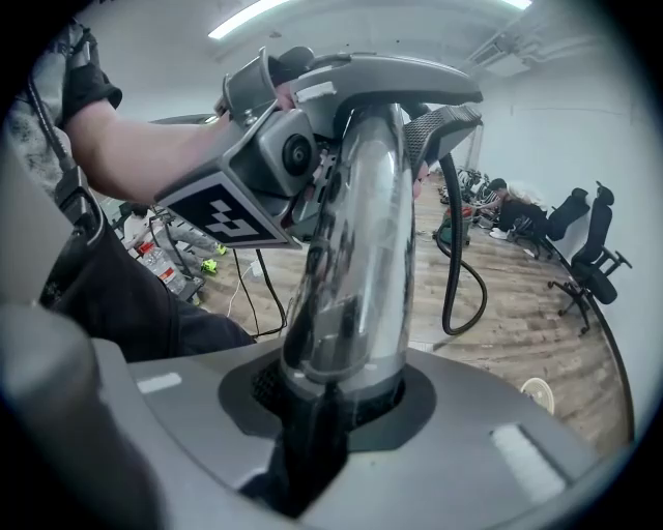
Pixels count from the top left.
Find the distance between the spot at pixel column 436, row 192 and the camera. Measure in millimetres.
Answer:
About 2999 mm.
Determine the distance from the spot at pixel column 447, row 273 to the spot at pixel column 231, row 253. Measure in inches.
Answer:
Just about 93.8 in.
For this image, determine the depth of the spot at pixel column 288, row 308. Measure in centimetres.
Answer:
It's 111.7 cm away.
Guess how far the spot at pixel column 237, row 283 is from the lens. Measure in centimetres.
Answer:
That's 137.1 cm.
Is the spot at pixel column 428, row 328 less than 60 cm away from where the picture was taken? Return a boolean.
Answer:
false
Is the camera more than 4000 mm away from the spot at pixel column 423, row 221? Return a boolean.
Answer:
false
